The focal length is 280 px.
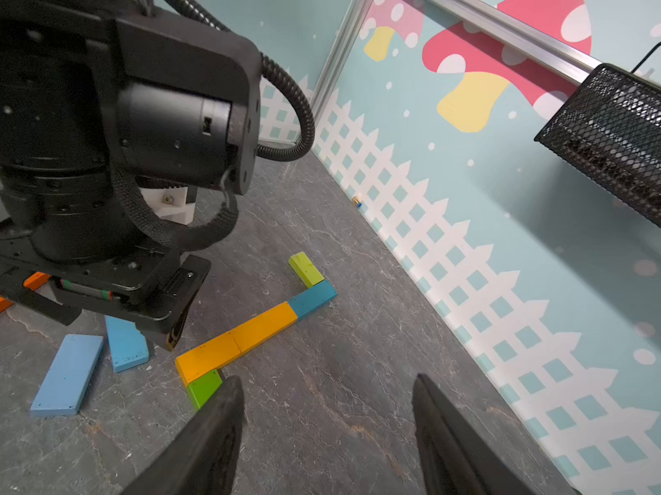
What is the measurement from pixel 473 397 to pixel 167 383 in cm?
46.1

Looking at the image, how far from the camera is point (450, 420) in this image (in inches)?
2.86

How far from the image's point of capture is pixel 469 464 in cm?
6.1

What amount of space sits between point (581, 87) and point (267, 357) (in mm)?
459

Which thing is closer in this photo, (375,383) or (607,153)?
(607,153)

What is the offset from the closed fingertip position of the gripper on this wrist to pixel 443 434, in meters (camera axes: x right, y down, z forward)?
(0.029, -0.003, -0.024)

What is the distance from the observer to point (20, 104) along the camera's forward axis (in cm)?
11.4

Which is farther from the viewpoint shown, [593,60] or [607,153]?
[593,60]

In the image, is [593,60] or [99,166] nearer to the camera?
[99,166]

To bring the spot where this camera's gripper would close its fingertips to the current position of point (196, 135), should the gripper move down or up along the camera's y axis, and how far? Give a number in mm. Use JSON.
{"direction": "up", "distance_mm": 95}

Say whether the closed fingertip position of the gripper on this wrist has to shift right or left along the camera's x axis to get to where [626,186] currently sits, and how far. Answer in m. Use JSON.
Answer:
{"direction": "right", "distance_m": 0.297}

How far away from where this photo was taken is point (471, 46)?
0.52m

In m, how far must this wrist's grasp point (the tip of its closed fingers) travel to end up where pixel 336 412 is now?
0.29

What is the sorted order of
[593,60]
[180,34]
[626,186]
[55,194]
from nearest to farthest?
[180,34]
[55,194]
[626,186]
[593,60]

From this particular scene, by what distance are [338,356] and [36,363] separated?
0.32 m

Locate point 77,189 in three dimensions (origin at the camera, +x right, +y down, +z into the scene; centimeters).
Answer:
(-13.1, -2.8, 14.1)

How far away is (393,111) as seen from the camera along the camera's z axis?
64.7cm

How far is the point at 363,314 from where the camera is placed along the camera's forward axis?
1.572 feet

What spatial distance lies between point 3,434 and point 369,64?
80.4 cm

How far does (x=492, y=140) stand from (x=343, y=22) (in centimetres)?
45.1

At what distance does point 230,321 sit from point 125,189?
0.25m

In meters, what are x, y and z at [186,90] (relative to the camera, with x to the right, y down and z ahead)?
(-0.064, -0.065, 0.120)

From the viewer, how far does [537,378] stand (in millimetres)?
519

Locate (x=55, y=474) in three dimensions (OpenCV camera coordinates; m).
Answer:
(-0.210, 0.162, 0.215)

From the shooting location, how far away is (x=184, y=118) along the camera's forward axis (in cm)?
12.1

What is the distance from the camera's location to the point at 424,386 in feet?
0.29

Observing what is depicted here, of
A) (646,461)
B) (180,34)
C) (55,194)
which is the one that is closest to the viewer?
(180,34)
